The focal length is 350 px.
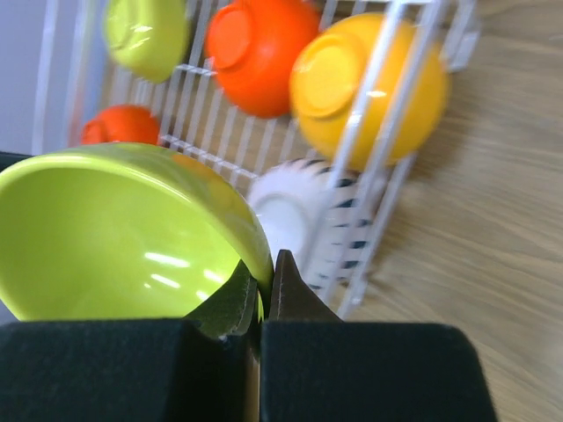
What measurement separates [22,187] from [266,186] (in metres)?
0.172

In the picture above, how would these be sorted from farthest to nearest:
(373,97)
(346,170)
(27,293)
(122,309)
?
(346,170) > (373,97) > (122,309) > (27,293)

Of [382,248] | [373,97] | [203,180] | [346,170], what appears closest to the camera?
[203,180]

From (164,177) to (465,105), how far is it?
0.255 meters

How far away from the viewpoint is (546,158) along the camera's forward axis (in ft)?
0.788

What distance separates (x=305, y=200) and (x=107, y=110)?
0.290 meters

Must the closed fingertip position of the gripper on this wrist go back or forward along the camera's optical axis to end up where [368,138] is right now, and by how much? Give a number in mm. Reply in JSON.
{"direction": "forward", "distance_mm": 70}

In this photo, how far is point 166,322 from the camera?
0.036 metres

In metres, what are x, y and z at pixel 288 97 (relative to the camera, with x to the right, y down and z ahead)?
(0.004, -0.097, 0.290)

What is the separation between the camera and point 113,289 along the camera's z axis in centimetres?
16.3

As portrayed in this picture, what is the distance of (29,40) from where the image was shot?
0.536 meters

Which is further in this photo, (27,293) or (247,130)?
(247,130)

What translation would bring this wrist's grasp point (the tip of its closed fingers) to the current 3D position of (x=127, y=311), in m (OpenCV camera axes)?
(-0.068, 0.027, 0.014)

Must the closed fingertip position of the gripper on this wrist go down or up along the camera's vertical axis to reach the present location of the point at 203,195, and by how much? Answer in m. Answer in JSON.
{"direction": "up", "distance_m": 0.025}

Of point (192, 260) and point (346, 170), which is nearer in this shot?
point (192, 260)

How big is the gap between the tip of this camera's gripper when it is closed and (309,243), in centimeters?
10.1

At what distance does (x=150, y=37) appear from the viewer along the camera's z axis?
14.42 inches

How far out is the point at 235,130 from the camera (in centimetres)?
41.2

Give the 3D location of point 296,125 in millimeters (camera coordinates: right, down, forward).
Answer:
(14, -91, 360)

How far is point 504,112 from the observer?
253 mm

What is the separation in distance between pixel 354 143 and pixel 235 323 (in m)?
0.173

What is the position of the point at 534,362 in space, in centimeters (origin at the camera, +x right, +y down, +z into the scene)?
(18.4, 11.0, 25.1)

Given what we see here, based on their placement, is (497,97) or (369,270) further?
(369,270)

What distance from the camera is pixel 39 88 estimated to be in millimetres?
567

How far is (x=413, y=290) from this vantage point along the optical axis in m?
0.300

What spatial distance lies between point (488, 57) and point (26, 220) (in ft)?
1.007

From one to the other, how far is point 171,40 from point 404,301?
0.360 m
